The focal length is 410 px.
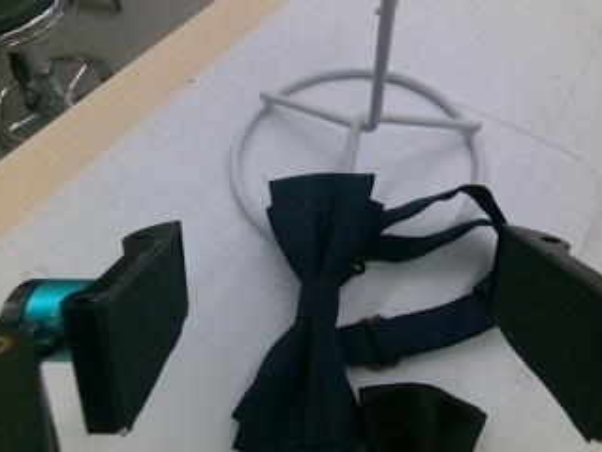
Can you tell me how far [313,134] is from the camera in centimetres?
23.6

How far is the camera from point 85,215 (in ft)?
0.70

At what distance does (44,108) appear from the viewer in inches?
41.54

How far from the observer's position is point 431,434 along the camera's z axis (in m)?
0.14

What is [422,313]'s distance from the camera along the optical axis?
0.17m

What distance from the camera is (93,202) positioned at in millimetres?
218

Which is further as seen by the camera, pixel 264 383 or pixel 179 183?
pixel 179 183

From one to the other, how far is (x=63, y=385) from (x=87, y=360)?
132 mm

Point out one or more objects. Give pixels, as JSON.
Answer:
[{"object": "navy bow tie", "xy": [318, 311]}]

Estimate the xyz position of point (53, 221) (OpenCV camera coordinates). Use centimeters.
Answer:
(-13.1, -0.3, 21.3)

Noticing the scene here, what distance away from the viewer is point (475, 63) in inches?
10.24

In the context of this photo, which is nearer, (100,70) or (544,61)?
(544,61)

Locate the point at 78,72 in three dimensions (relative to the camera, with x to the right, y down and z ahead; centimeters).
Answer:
(-61.4, -42.2, 110.4)

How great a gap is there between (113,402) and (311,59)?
247 millimetres

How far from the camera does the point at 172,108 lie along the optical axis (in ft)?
0.82

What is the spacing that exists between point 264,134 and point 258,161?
0.78 inches

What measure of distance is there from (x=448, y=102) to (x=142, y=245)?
0.21m

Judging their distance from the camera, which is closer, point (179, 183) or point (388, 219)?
point (388, 219)
